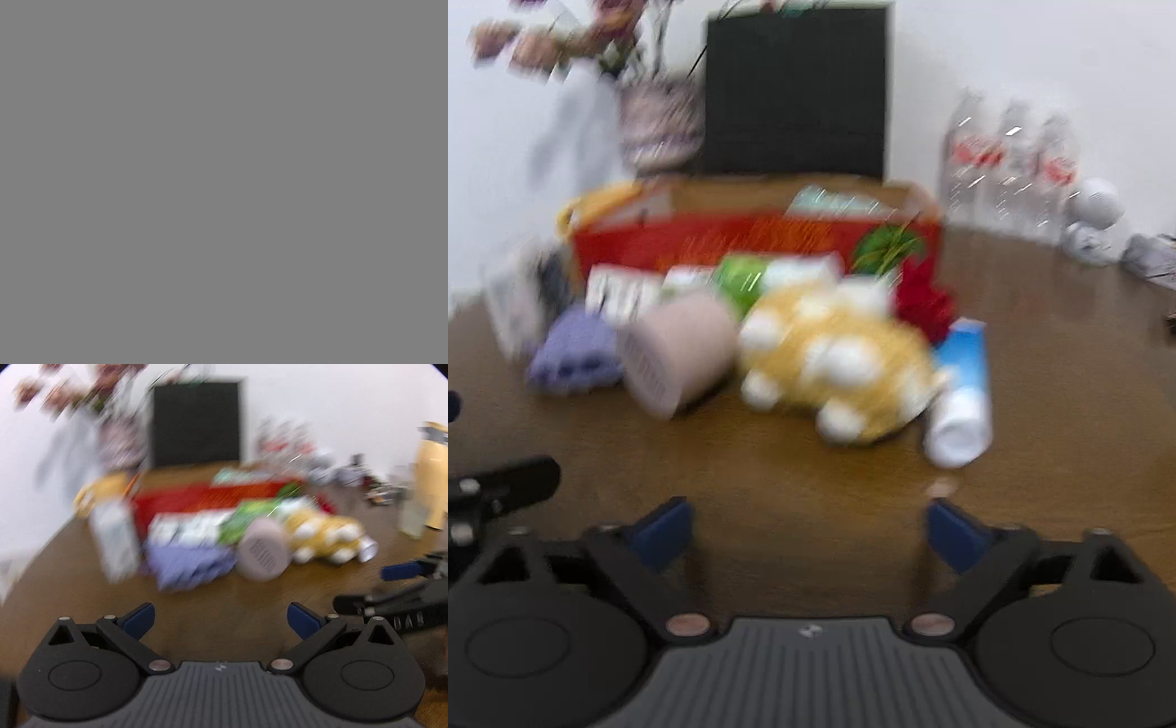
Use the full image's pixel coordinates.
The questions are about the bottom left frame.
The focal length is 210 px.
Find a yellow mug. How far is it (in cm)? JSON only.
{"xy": [104, 493], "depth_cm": 39.9}
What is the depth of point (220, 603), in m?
0.20
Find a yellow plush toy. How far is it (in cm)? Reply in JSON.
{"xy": [325, 535], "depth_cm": 22.7}
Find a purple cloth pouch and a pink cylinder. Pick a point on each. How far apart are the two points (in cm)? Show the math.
Purple cloth pouch: at (190, 566), depth ≈ 21.5 cm
Pink cylinder: at (263, 557), depth ≈ 21.6 cm
Offset in the image plane ≈ 7.6 cm
Depth offset = 21.6 - 21.5 = 0.1 cm
Total distance = sqrt(offset in the image plane^2 + depth offset^2) = sqrt(7.6^2 + 0.1^2) = 7.6 cm
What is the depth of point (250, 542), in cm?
21.0
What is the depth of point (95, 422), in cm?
48.4
